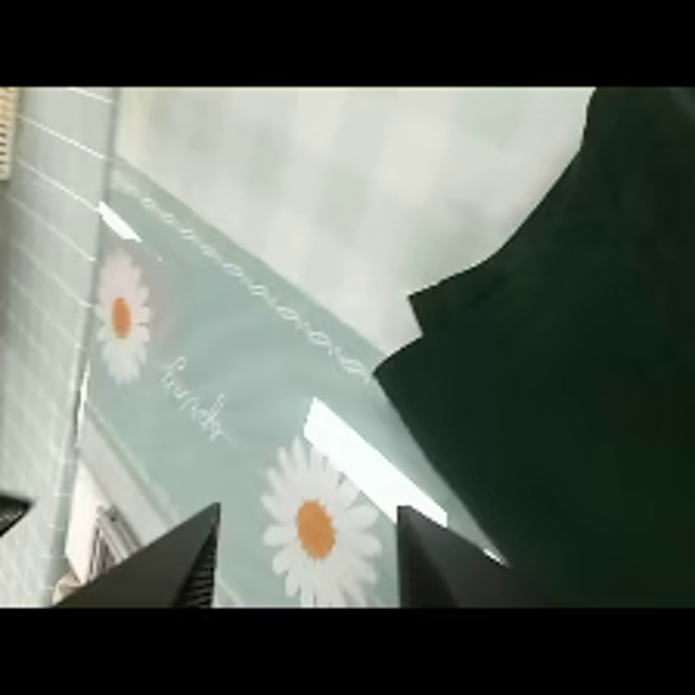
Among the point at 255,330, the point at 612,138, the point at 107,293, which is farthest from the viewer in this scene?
the point at 107,293

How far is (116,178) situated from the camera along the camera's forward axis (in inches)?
26.17

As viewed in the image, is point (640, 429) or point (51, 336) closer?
point (640, 429)

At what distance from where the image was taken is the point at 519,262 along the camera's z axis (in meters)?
0.319

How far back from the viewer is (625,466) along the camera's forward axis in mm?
288

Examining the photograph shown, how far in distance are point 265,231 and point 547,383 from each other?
23.4 cm

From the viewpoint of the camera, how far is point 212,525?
0.580 ft

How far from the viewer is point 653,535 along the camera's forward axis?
0.924 feet

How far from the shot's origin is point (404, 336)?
381 mm

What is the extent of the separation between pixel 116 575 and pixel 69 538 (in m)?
0.783

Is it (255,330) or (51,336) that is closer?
(255,330)

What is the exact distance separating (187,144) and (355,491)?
0.304 meters

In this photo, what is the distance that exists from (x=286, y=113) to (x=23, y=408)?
0.681 metres

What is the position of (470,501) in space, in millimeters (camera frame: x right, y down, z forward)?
(83, 57, 352)

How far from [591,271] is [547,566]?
0.131 m

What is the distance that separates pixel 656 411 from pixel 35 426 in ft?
2.702

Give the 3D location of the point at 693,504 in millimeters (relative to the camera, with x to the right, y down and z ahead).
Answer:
(147, 44, 269)

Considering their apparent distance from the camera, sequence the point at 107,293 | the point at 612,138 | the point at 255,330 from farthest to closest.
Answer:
the point at 107,293 > the point at 255,330 > the point at 612,138

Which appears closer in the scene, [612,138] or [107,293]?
[612,138]

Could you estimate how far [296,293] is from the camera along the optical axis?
17.85 inches

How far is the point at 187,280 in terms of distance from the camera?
570mm

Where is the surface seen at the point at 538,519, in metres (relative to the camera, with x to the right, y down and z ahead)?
(0.107, 0.060, 0.321)

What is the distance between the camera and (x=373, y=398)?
1.325 ft
